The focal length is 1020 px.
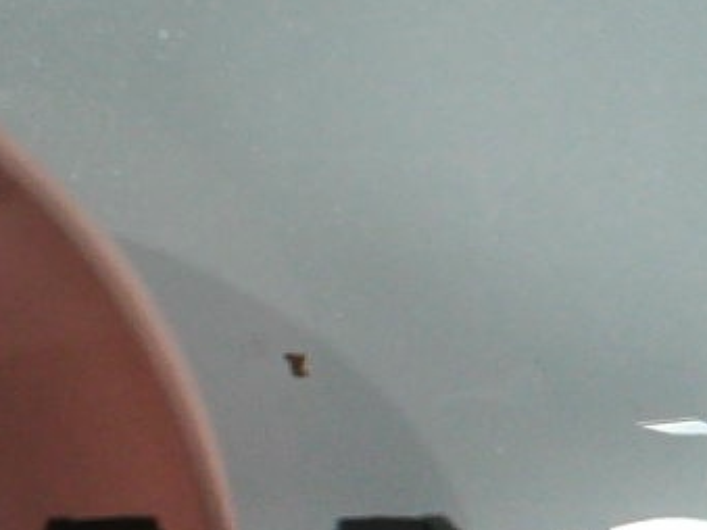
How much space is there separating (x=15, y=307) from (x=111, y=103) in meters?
0.037

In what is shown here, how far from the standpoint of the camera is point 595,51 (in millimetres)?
163

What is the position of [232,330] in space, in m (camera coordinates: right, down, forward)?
(-0.019, 0.011, 0.165)

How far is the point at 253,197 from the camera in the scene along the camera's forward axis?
0.538ft

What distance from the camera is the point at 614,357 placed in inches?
6.49

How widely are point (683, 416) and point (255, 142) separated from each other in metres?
0.078

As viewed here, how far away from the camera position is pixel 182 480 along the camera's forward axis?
0.496ft

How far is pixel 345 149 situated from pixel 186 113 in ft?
0.085

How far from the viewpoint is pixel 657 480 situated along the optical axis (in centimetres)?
16.6

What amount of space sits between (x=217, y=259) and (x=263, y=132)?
0.070ft

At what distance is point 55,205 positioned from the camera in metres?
0.157

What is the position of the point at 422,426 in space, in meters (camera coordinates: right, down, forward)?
(0.011, 0.026, 0.165)

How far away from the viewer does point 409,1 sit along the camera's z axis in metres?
0.163

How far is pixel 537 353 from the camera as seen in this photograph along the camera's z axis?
165 mm

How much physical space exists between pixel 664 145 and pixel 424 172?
35mm

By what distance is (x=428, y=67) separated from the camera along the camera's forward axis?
163 mm

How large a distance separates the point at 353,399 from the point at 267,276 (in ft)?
0.079

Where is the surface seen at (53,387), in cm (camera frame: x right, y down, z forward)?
(-4.5, 1.8, 15.1)
